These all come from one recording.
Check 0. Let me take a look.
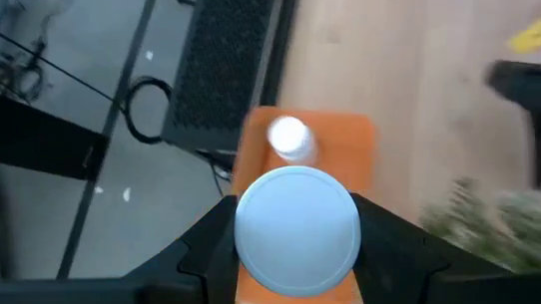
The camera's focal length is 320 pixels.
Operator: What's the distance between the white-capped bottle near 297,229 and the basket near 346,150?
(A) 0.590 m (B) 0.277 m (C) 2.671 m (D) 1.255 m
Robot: (B)
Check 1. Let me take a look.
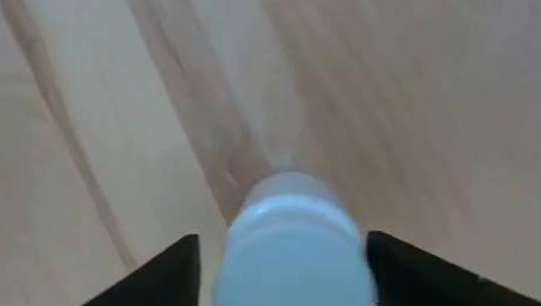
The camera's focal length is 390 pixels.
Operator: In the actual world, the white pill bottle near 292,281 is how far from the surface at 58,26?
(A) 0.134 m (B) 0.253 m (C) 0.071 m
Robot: (A)
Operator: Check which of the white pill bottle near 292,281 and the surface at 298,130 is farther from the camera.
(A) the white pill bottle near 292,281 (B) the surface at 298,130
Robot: (B)
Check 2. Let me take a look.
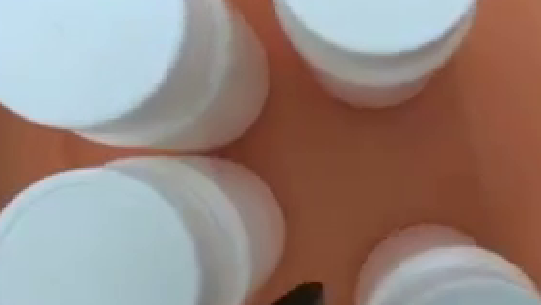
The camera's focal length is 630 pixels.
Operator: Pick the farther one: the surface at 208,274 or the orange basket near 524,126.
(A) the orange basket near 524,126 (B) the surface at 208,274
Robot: (A)
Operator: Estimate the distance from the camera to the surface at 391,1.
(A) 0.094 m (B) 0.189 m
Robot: (A)
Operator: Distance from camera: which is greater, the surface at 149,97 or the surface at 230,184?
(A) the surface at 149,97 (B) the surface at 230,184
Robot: (B)
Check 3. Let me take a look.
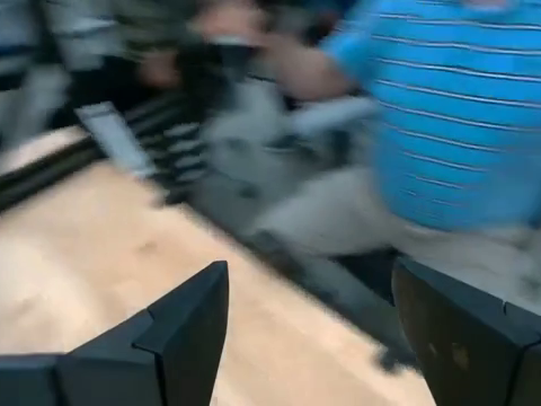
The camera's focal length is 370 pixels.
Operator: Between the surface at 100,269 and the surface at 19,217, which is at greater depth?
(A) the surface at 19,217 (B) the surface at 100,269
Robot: (A)
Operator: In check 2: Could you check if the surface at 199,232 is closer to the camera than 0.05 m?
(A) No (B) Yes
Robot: (A)
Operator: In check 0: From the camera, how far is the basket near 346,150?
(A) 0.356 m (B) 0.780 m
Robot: (A)
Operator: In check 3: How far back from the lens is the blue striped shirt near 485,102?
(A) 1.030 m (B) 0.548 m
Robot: (B)
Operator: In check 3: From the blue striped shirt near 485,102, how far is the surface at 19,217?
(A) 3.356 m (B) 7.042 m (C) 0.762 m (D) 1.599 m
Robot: (C)
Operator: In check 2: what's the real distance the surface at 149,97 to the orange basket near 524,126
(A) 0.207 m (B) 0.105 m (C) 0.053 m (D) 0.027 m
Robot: (B)
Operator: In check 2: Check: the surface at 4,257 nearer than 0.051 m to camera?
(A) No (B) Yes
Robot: (A)
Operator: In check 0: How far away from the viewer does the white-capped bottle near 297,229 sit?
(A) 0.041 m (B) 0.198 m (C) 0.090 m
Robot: (C)
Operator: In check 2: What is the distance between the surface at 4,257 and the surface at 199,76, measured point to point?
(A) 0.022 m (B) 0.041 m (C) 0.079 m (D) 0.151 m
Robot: (B)
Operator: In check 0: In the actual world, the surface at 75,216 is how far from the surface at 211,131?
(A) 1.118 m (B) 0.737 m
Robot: (A)
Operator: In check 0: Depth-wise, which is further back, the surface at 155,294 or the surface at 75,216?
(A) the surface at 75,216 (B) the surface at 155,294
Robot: (A)
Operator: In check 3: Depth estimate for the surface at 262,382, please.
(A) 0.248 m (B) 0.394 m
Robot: (B)
